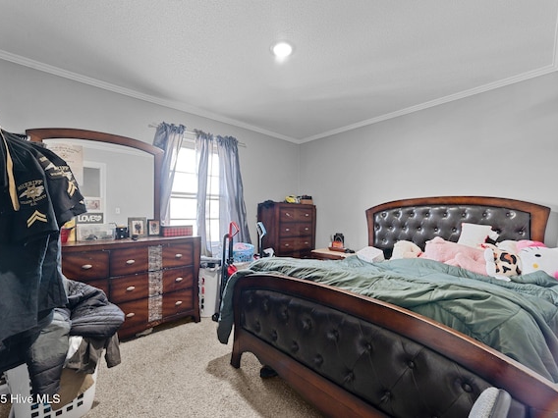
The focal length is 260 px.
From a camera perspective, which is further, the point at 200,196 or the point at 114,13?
the point at 200,196

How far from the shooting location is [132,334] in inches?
95.0

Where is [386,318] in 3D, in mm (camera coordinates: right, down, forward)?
(455, 462, 1075)

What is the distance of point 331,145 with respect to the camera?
4.15m

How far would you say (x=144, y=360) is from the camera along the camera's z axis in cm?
206

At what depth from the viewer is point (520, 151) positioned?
2447 millimetres

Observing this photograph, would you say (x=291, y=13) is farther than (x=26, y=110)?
No

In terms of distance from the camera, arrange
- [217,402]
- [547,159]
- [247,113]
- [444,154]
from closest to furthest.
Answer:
1. [217,402]
2. [547,159]
3. [444,154]
4. [247,113]

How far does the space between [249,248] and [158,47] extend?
7.73 ft

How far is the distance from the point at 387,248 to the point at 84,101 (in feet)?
12.4

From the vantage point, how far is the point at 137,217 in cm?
288

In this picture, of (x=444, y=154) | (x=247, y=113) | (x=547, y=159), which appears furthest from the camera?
(x=247, y=113)

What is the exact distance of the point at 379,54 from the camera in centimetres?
215

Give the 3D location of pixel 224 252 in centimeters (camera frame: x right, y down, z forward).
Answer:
(-61, 50, 293)

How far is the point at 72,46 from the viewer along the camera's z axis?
2.12 meters

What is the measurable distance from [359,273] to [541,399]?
0.85 metres

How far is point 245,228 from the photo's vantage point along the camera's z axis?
3.79 meters

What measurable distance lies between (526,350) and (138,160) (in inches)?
131

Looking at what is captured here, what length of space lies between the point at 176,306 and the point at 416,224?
9.36 feet

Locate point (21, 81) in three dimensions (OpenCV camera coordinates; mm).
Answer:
(-2272, -1122, 2331)

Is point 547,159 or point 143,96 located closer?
point 547,159

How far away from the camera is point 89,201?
2.61 metres

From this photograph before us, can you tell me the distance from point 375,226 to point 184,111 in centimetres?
292
